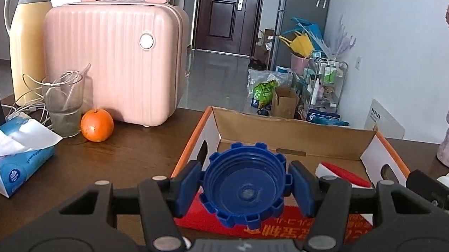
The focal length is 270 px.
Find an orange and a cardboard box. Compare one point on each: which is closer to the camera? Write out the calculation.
Orange: at (97, 123), depth ≈ 40.7 cm
Cardboard box: at (285, 98), depth ≈ 225.3 cm
Compare the depths: 40.7 < 225.3
Closer: orange
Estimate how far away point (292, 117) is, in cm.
228.7
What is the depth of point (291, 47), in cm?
270.0
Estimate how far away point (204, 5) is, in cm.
448.9
